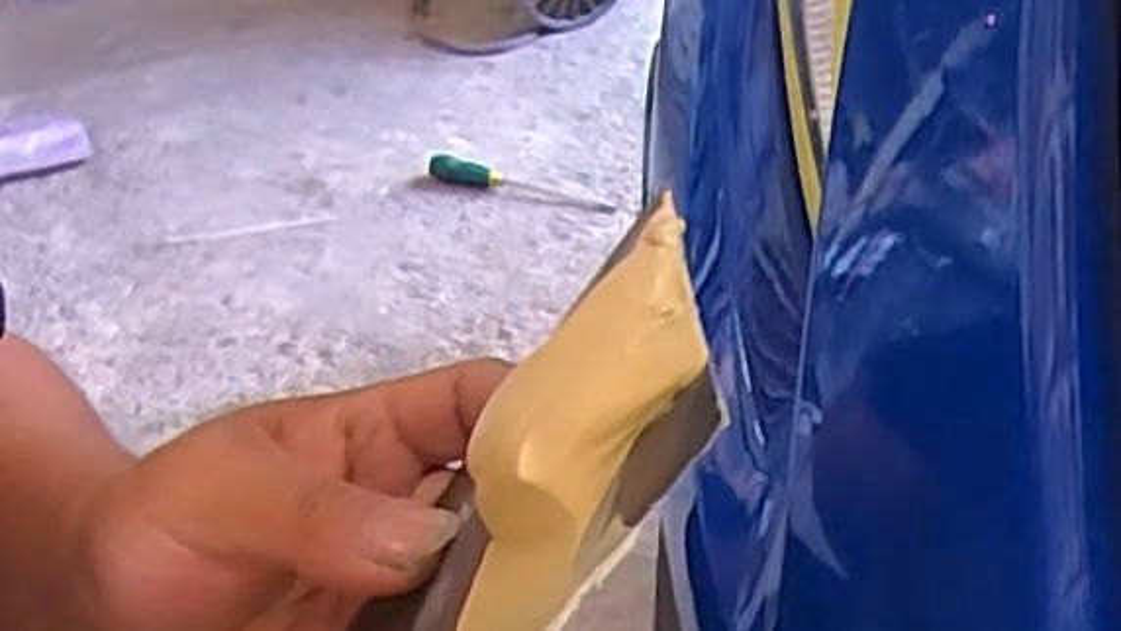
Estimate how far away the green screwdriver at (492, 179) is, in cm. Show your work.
Edges: (429, 157), (612, 213)
True span across the view: about 22.3 cm
Span in the image = sqrt((612 - 429)^2 + (213 - 157)^2) = 191 px
Focal length: about 1170 px
Depth = focal length * true span / span in the image = 1170 * 22.3 / 191 = 136.6 cm
